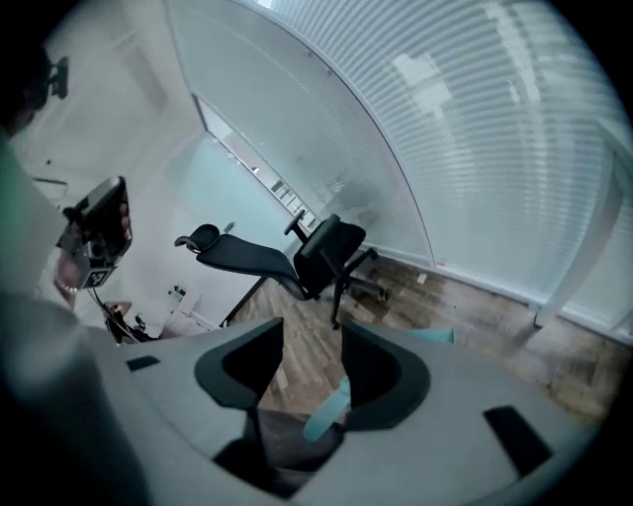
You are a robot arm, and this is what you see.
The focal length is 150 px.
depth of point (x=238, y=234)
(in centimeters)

Depth: 198.6cm.

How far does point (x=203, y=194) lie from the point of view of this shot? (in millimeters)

It's roughly 1691mm from the lens.

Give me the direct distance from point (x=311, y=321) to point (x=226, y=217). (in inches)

Close to 68.9in.

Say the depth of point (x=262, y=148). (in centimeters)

I'd say 106.8cm.

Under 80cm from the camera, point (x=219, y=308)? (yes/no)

No

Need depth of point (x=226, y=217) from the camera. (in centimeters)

Depth: 187.7cm.

